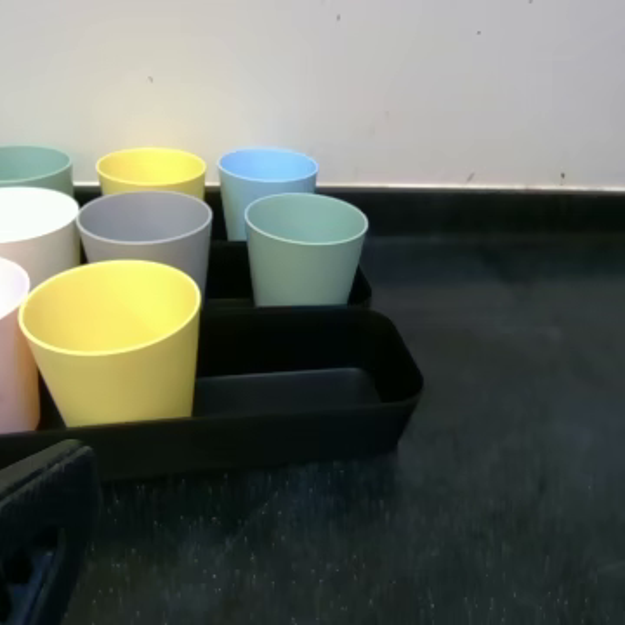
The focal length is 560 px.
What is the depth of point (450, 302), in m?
0.44
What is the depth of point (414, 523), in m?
0.27
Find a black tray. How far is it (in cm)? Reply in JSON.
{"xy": [309, 382], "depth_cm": 34.0}
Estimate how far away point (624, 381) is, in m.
0.38
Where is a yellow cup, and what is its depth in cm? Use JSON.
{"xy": [110, 318], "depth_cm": 28.2}
